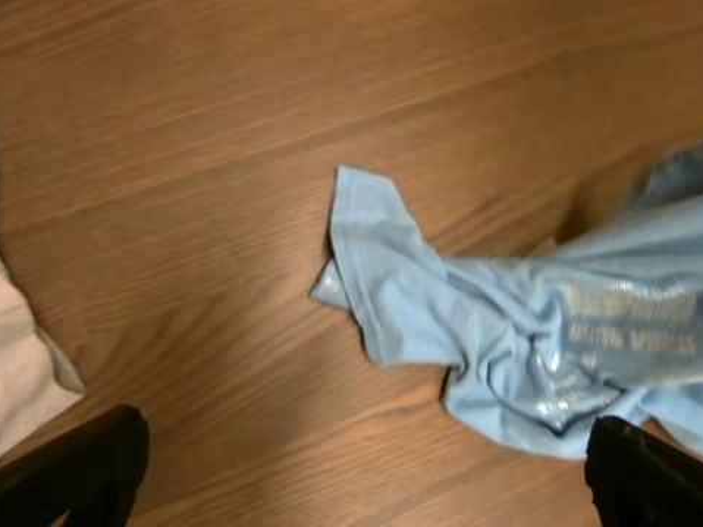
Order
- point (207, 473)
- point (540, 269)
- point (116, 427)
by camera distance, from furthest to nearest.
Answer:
1. point (540, 269)
2. point (207, 473)
3. point (116, 427)

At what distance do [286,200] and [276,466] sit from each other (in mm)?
195

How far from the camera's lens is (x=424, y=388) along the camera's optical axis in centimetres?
36.7

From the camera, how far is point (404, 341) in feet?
1.191

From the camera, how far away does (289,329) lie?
0.356 metres

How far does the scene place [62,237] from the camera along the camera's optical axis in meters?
0.338

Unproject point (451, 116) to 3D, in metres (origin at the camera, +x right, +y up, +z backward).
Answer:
(0.083, 0.121, -0.391)

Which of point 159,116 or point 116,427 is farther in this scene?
point 159,116

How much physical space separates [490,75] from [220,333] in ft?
0.998

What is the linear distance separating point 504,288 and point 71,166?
0.329 metres

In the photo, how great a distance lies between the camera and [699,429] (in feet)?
1.231

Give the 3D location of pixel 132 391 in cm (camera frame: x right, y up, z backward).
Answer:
(-15.1, -8.9, -33.5)

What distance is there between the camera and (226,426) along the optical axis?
34.3 centimetres

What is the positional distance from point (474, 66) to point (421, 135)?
80 mm

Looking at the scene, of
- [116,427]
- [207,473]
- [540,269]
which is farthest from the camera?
[540,269]

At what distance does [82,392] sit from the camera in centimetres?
31.9

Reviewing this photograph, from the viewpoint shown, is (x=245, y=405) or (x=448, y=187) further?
(x=448, y=187)

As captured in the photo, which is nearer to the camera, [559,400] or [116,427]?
[116,427]

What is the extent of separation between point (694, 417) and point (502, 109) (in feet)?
0.985

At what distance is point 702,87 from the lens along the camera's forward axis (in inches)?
17.07

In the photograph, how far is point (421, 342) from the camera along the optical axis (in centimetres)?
36.4

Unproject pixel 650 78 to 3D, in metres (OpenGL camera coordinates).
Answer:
(0.277, 0.171, -0.425)

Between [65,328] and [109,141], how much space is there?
5.30 inches
